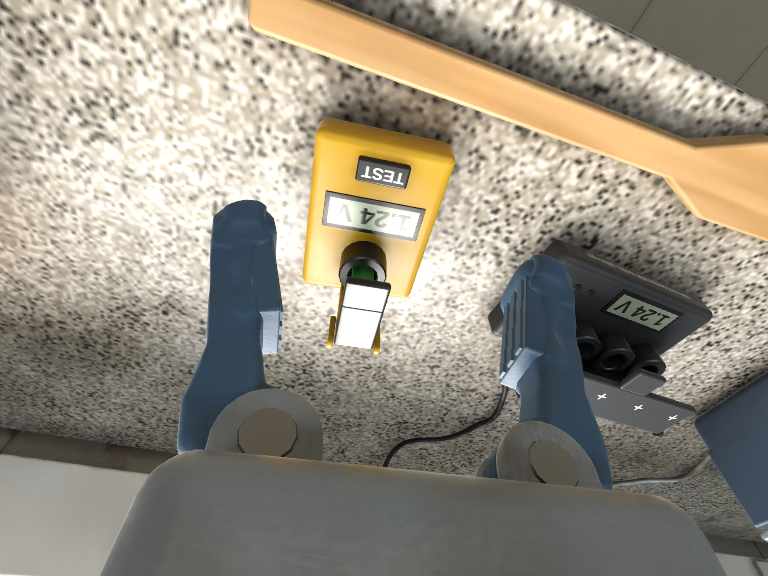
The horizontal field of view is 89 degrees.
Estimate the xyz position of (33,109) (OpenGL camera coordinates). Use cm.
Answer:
(-20.0, 10.2, -22.3)

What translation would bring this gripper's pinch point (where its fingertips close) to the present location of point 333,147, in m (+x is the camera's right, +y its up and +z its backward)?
(-0.032, 0.067, -0.090)

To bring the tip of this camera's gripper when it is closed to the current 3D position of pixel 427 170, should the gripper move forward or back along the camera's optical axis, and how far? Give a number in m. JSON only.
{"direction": "forward", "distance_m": 0.099}

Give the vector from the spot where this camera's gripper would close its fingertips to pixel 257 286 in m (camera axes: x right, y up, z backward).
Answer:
(-0.033, -0.010, 0.034)

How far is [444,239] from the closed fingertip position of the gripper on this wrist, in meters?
0.17

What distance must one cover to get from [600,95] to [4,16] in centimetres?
31.1

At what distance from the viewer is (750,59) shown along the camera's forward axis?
963 millimetres

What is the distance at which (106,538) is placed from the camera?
0.38m

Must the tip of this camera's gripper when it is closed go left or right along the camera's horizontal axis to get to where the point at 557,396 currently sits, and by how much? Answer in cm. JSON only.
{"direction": "right", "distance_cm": 3.3}

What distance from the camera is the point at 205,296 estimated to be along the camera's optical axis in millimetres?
318

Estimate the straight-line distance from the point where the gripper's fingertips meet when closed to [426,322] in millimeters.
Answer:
222

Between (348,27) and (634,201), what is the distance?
0.689 ft

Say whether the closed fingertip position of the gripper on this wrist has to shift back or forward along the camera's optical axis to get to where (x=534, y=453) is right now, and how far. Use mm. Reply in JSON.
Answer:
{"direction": "back", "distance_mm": 52}

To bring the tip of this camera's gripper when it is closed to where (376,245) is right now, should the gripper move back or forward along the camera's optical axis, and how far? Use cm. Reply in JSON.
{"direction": "forward", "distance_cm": 13.2}

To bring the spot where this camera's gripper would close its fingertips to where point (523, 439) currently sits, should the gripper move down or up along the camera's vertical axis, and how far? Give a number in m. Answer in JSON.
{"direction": "down", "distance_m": 0.038}

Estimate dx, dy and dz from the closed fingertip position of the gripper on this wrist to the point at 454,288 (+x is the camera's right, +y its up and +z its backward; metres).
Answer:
(0.052, -0.010, -0.190)

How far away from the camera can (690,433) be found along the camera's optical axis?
18.26 inches

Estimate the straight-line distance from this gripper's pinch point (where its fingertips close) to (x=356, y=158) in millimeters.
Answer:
115

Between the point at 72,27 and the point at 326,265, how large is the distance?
179 mm

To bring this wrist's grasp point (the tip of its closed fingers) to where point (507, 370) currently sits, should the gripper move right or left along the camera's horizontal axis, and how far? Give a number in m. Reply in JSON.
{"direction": "right", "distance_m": 0.028}
